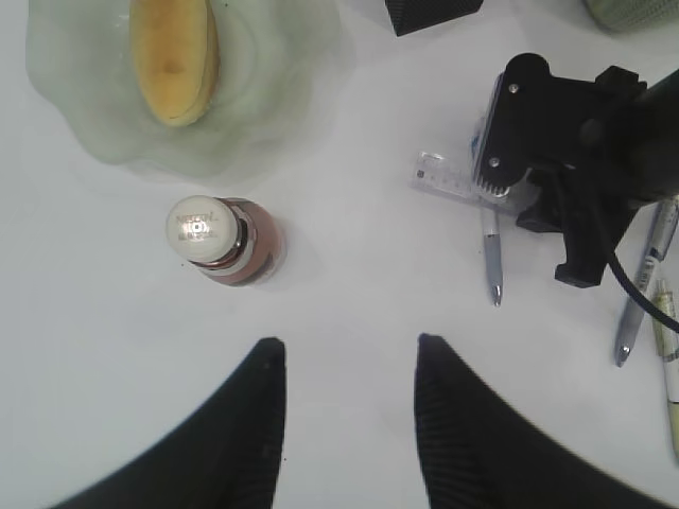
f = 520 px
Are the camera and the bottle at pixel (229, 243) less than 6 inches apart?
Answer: Nope.
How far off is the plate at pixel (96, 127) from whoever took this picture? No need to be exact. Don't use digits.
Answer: Fifteen inches.
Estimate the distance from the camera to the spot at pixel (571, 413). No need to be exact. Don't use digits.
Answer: Sixteen inches.
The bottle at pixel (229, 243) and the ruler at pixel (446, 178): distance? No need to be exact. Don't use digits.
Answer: Nine inches.
